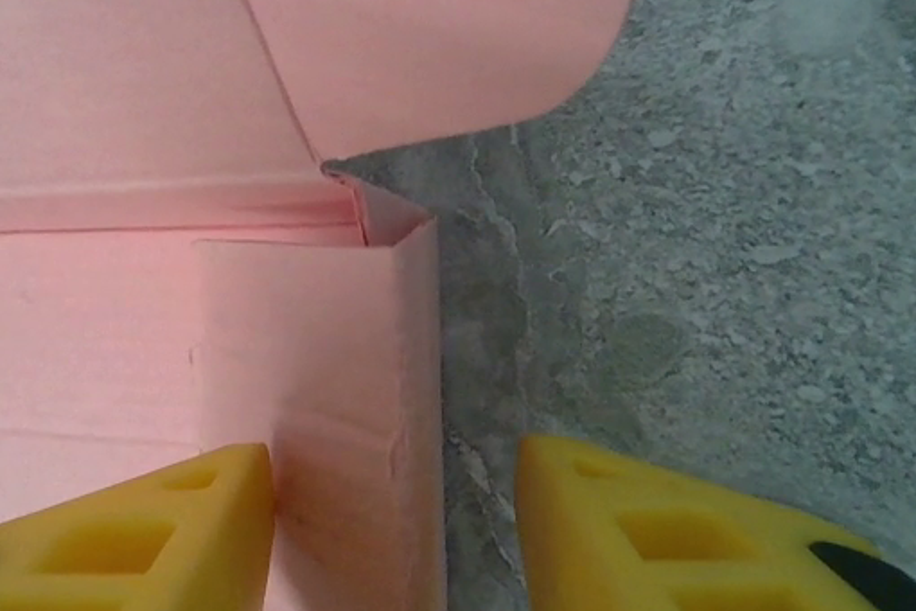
How far must I translate sideways so my jaws align with the paper box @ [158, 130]? Answer in a sentence. It comes to 2.6 cm to the left.
To center the gripper's aim on the paper box, which vertical direction in the camera picture? Tell me briefly. Direction: up.
